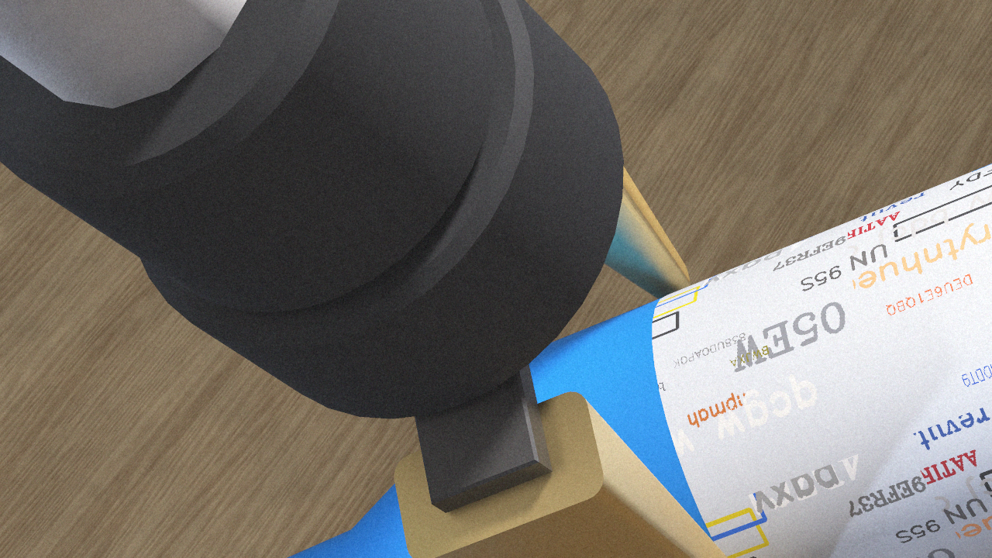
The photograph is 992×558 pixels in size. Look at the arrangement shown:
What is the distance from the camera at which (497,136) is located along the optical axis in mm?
398

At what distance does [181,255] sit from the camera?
38.3 cm

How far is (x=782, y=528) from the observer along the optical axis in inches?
20.51

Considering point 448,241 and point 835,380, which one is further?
point 835,380

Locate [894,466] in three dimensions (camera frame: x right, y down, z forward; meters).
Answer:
(0.078, 0.037, 0.512)

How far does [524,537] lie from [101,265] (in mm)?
1814

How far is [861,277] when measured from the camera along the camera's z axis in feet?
1.707

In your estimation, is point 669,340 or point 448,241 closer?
point 448,241

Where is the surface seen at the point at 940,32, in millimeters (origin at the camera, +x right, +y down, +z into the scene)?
(401, -222, 2372)

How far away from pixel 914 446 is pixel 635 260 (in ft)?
0.253

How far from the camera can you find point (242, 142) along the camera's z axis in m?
0.358

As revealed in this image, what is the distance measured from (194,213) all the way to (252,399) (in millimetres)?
1742

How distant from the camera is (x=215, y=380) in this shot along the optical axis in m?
2.116

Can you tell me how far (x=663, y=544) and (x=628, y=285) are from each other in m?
1.719

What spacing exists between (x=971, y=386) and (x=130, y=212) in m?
0.200

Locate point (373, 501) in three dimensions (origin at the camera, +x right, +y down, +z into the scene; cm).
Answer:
(-9.4, 17.1, 202.4)

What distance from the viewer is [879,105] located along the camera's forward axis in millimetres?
2308

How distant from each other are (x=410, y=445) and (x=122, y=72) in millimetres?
1711

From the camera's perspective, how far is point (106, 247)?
222.5 cm

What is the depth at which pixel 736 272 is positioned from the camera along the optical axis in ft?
1.794
